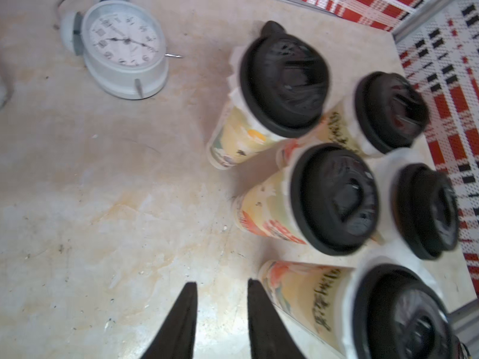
If the white alarm clock at pixel [124, 46]'s image x-coordinate (increasing rightward) were mistakenly reported using the milk tea cups at pixel [257, 211]'s, would the value be too small or too large?
too large
If a marble started at the white alarm clock at pixel [124, 46] and rolled straight toward the right edge of the photo, would it cross the photo's centre line?
yes
After turning the picture upside down, would the milk tea cups at pixel [257, 211] end up nearer the top edge than the white alarm clock at pixel [124, 46]?
yes
In OpenGL-style texture coordinates with v = 0 at the bottom of the image, which has the greater v, the white alarm clock at pixel [124, 46] or the milk tea cups at pixel [257, 211]?
the white alarm clock
After a horizontal flip of this photo, the gripper would be on which side of the milk tea cups at pixel [257, 211]: left or right?
right
